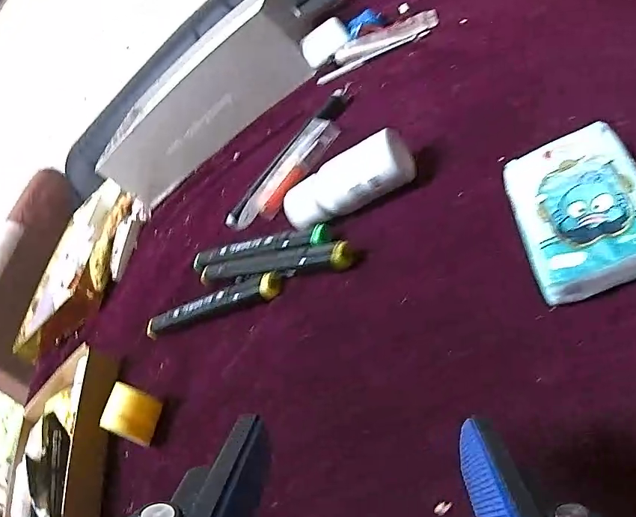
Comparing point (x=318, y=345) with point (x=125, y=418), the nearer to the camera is point (x=318, y=345).
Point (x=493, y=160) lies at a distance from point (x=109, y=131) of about 165.1 cm.
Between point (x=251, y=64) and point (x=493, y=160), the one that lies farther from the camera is point (x=251, y=64).
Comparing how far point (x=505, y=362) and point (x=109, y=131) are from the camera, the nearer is point (x=505, y=362).
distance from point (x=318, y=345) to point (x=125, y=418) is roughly 15.2 cm
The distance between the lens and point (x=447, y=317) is 19.7 cm.
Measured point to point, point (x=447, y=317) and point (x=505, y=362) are 3.8 cm apart.
